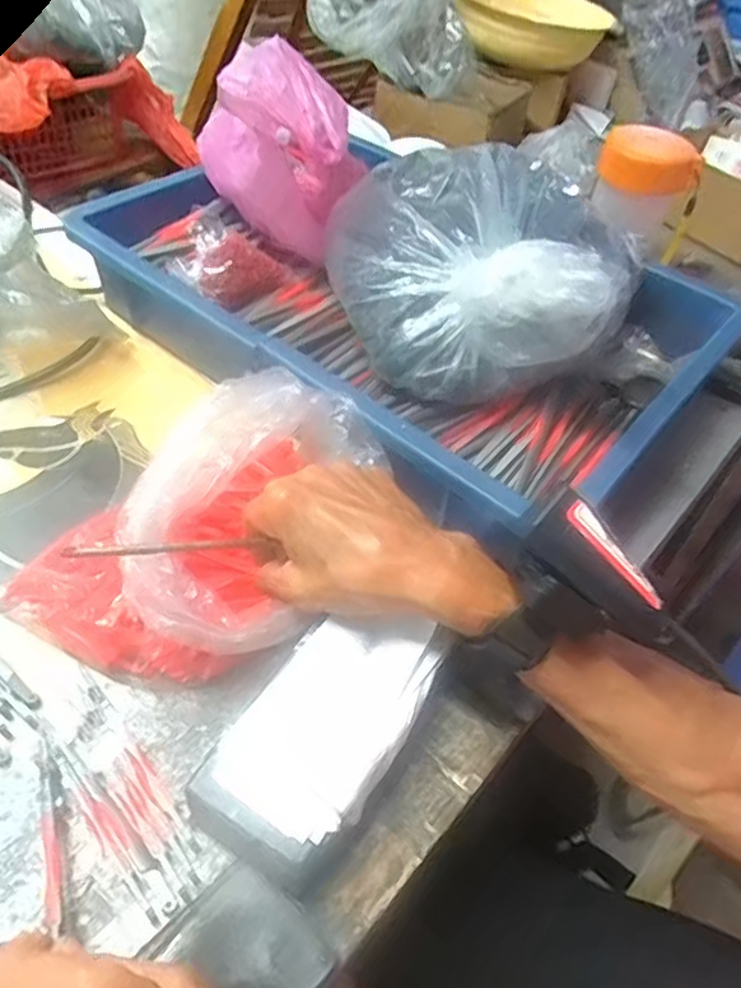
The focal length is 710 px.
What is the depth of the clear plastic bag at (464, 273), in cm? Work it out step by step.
Opposite edges: (325, 269), (642, 269)
Real span ~ 19.7 cm
Span in pixels = 642 - 325 = 317 px
Distance from the camera = focal length * real span / span in pixels = 710 * 19.7 / 317 = 44.1 cm
